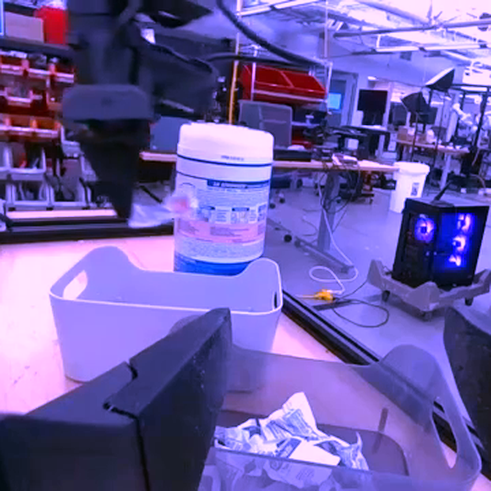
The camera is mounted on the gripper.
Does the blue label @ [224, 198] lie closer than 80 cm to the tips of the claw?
Yes
